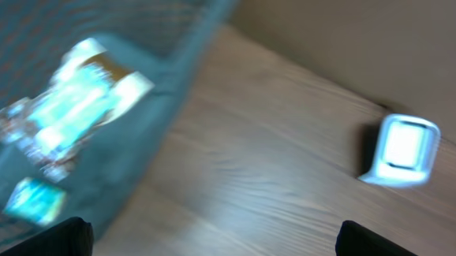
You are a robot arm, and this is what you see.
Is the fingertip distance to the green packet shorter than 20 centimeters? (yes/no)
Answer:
No
